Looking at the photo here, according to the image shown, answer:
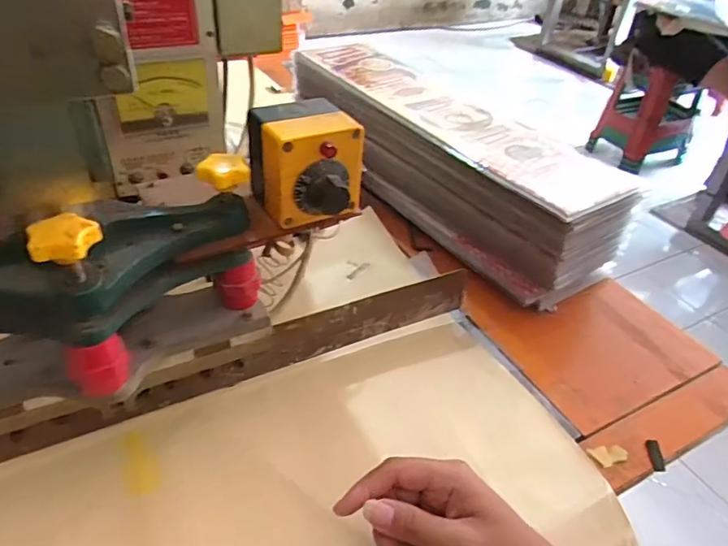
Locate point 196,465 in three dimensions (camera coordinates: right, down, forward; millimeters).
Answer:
(-144, 165, 459)

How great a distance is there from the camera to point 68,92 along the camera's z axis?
0.283 meters

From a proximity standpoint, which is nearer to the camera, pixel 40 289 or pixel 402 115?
pixel 40 289

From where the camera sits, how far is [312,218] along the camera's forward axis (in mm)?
425

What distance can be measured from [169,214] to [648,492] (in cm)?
156.2

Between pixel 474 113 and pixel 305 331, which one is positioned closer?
pixel 305 331

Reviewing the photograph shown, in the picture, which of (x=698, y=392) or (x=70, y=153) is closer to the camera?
(x=70, y=153)

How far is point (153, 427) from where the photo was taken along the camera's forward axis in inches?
19.63

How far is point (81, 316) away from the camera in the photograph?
33.9 centimetres

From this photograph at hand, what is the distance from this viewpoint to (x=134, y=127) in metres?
0.587

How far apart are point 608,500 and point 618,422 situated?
0.287 ft

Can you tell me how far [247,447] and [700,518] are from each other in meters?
1.415

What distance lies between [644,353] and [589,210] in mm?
201

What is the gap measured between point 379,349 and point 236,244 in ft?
0.704

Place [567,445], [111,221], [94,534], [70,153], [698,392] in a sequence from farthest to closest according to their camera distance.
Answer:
[698,392], [567,445], [94,534], [111,221], [70,153]

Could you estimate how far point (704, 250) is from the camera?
247.9cm

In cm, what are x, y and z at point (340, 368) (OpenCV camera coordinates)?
(-2.3, 9.6, 54.1)

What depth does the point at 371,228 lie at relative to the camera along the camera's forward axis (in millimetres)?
702

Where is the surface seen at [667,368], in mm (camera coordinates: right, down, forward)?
(344, 108, 607)

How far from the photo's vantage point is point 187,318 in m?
0.467

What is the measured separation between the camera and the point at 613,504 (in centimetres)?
46.6

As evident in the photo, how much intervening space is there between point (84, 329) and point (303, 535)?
0.221 m

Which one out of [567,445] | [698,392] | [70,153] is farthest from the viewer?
[698,392]
